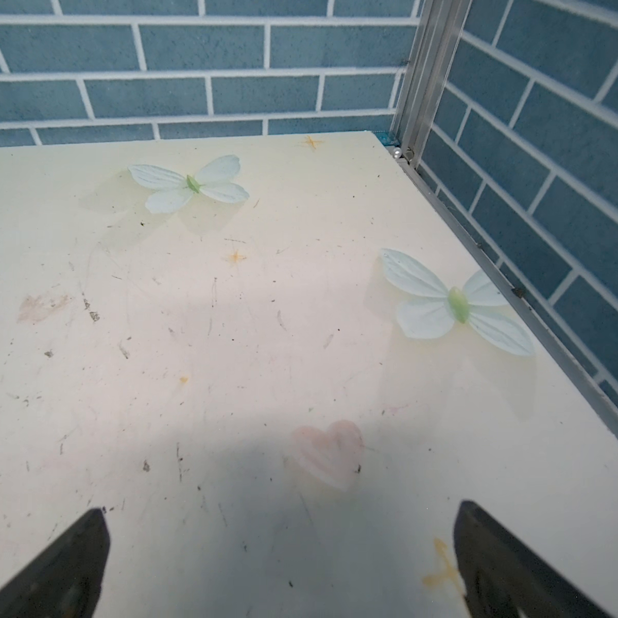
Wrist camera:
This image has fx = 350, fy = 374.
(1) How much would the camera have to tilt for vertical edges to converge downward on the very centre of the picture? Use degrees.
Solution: 43
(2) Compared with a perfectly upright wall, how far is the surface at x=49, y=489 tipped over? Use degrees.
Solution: 90
